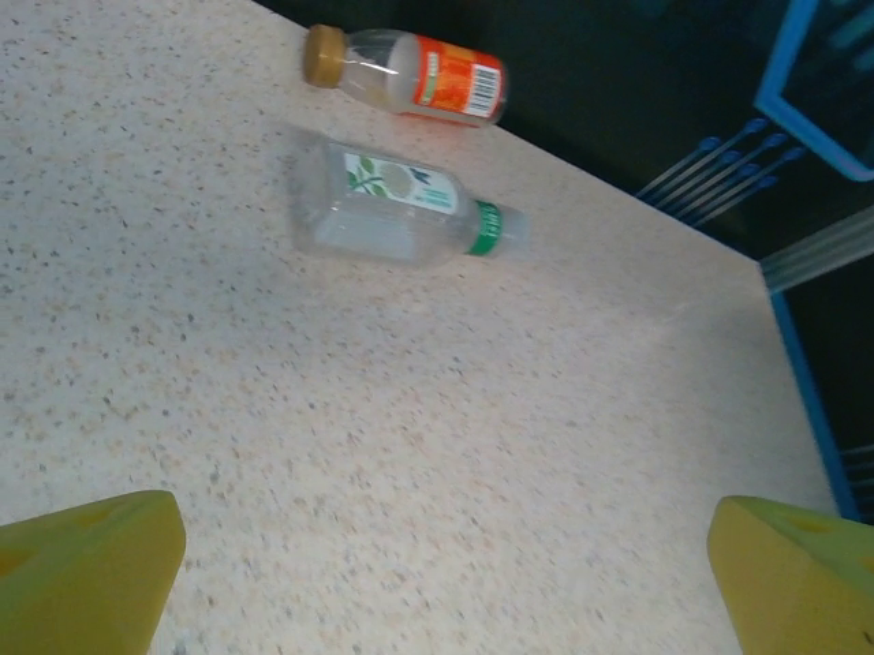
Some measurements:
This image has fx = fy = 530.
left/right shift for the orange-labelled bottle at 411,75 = left: 2.6 cm
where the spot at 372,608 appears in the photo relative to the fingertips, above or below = below
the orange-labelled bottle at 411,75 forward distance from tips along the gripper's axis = 36.2 cm
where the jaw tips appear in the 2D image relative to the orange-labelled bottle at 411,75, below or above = below
